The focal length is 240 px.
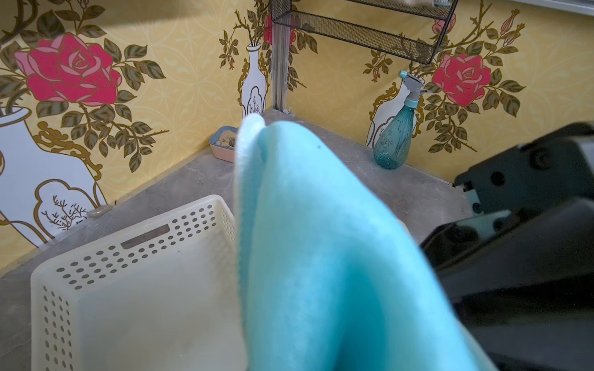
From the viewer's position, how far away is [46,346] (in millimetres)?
277

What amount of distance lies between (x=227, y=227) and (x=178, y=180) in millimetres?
222

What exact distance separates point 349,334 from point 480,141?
757 millimetres

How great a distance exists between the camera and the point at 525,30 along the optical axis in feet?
1.602

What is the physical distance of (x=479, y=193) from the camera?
0.121 m

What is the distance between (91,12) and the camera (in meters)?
0.383

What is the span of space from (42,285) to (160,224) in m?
0.146

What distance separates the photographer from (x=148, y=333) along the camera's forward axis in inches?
13.63

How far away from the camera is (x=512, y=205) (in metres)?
0.103

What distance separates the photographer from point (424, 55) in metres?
0.576

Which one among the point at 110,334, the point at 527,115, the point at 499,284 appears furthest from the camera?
the point at 527,115

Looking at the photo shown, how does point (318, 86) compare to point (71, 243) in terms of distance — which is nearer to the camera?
point (71, 243)

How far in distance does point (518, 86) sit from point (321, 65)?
512 millimetres

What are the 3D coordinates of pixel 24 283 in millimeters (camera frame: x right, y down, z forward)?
(-430, 145, 382)

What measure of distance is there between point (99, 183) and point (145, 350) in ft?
1.083

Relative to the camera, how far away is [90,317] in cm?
35.6

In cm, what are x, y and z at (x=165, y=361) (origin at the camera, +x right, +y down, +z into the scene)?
(-17.9, 22.5, 32.6)

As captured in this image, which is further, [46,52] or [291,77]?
[291,77]

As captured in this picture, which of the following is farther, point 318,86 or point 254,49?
point 318,86

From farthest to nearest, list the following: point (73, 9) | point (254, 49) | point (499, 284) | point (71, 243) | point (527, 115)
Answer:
point (254, 49)
point (527, 115)
point (71, 243)
point (73, 9)
point (499, 284)

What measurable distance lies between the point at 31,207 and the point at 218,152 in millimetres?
345

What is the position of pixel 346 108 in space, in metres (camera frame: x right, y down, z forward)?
(0.166, -0.240, 0.786)

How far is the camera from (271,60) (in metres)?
0.811
